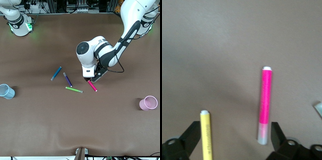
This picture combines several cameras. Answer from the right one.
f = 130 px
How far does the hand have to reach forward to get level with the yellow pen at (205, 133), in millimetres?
65 mm

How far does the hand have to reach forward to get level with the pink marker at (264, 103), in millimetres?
56 mm

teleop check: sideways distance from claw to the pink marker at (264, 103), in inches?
right 1.8 in

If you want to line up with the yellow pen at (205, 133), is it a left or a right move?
left

